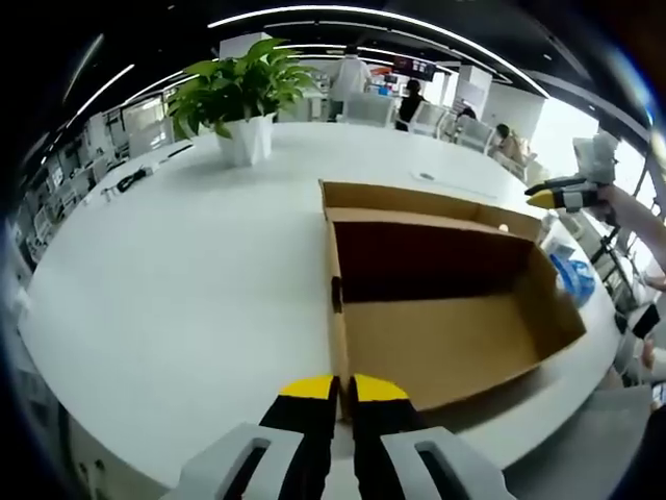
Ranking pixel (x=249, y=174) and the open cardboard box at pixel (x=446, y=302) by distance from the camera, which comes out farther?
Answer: pixel (x=249, y=174)
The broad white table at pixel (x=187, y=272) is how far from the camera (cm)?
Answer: approx. 24.7cm
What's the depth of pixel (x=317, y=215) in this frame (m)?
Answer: approx. 0.346m
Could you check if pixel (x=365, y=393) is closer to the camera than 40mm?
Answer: nope
